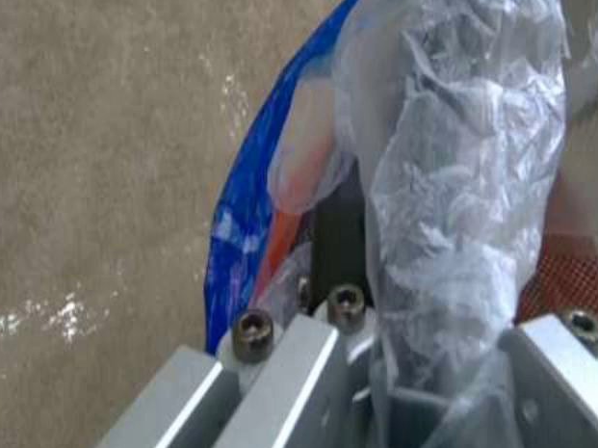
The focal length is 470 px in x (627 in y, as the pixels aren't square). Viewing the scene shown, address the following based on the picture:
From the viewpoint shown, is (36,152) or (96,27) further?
(96,27)

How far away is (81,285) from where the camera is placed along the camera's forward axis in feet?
1.508

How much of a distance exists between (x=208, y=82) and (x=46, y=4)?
0.588 ft

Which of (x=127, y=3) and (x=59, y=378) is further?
(x=127, y=3)

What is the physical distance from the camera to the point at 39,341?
0.434m

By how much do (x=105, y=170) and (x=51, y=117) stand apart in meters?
0.065

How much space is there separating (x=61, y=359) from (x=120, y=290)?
6.6 centimetres

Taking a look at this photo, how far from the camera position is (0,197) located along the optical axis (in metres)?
0.456

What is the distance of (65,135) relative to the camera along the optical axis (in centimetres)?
49.5

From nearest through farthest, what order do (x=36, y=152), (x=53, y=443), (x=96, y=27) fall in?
(x=53, y=443) < (x=36, y=152) < (x=96, y=27)

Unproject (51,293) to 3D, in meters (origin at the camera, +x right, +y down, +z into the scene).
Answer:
(-0.219, 0.046, 0.449)

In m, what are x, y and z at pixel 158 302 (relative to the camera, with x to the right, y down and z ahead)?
(-0.134, 0.056, 0.480)

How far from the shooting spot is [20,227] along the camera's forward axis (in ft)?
1.494

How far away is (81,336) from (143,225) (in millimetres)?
97

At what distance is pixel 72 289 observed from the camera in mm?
456

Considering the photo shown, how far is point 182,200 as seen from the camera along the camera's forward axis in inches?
20.50

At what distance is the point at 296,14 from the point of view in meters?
0.668

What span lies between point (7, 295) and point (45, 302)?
0.097ft

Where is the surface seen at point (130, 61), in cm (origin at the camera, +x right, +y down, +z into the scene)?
(-18.8, -13.9, 54.7)

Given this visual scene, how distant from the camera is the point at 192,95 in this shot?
564 mm

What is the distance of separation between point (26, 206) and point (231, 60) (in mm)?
261

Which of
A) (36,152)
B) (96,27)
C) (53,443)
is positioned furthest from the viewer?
(96,27)

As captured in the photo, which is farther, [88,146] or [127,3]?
[127,3]
